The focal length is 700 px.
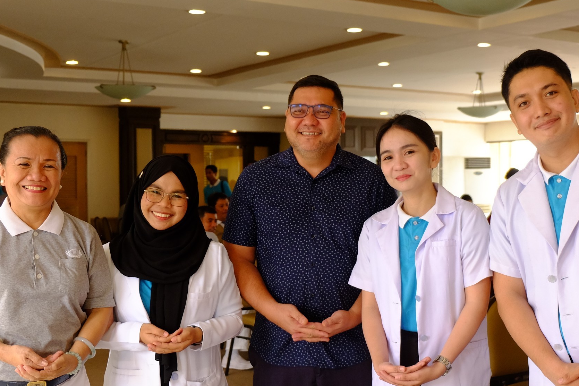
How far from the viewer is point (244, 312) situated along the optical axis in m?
5.64

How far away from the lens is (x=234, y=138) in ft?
51.6

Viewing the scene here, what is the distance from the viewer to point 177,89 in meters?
11.8

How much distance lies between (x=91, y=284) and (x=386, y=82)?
10.2 m

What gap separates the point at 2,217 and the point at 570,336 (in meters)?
1.72

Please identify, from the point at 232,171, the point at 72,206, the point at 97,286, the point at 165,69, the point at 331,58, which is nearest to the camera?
the point at 97,286

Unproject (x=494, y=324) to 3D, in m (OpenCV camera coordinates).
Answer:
(1.06, 0.68, 3.52)

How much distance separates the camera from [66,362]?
2121 mm

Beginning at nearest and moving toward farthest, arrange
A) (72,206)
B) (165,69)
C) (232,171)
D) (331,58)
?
(331,58) < (165,69) < (72,206) < (232,171)

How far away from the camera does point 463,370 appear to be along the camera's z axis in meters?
2.16

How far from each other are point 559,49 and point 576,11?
6.86 feet

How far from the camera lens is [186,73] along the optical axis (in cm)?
1119

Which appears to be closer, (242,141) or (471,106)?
(471,106)

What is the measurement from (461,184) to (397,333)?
16139mm

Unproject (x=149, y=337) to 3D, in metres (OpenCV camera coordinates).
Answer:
(-0.45, 0.47, 2.25)

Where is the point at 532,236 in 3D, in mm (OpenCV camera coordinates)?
(687, 121, 1934)

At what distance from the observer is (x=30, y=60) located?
893 cm

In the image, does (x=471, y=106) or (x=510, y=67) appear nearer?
(x=510, y=67)

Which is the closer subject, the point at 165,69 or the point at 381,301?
the point at 381,301

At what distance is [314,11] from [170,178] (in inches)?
172

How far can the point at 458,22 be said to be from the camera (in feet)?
23.0

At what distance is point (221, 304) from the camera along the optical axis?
8.11 ft

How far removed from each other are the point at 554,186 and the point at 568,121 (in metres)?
0.19
